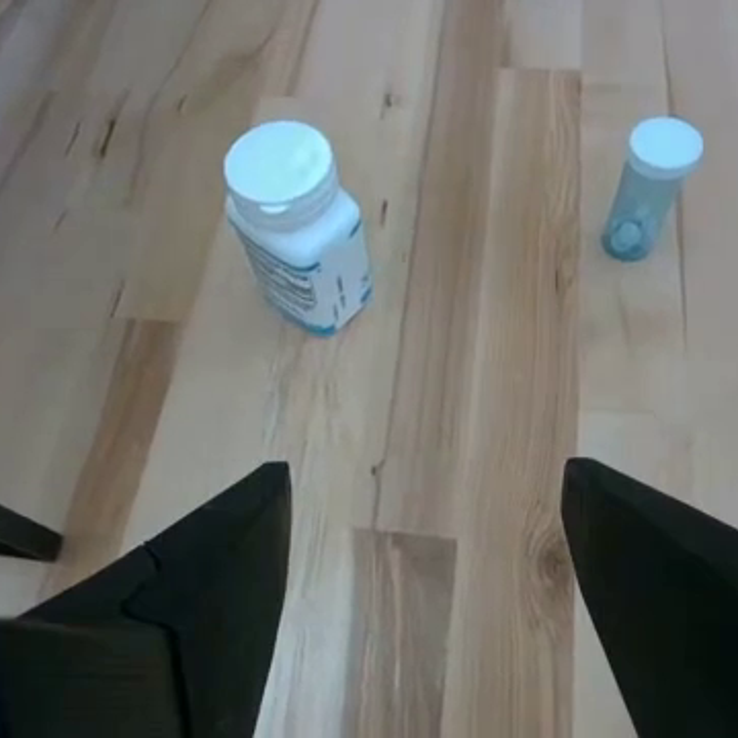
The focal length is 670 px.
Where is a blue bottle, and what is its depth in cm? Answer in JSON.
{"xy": [646, 185], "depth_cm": 25.7}
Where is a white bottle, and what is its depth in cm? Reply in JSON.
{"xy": [298, 222], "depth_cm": 23.5}
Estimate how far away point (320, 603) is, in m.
0.245
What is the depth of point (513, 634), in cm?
23.5
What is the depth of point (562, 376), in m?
0.278
